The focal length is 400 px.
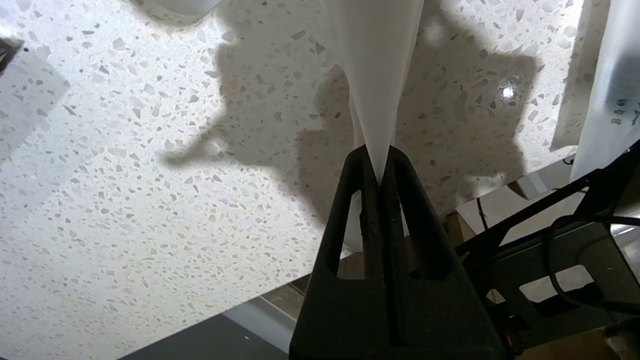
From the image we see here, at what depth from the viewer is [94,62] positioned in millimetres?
150

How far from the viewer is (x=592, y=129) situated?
0.436 ft

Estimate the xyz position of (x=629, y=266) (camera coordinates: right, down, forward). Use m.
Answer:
(0.234, 0.065, 0.282)

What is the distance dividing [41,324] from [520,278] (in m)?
0.362

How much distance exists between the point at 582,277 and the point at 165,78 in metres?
0.337

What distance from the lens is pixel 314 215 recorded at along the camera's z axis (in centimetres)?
19.2

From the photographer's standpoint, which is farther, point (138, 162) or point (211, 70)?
point (138, 162)

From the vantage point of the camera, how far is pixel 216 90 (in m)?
0.153

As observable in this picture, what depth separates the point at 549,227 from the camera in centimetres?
28.6

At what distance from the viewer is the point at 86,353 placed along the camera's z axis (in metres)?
0.308

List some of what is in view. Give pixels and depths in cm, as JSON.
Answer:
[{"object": "counter", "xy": [106, 197], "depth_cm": 19.7}]

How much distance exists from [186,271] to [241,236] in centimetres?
4.9

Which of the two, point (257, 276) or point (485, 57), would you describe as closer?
point (485, 57)

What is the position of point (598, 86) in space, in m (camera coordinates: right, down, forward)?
(0.093, -0.031, 0.125)

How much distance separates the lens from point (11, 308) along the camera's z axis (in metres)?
0.274

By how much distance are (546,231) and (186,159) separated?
25.8cm

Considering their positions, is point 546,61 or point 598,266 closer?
point 546,61

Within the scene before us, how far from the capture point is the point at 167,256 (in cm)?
22.4
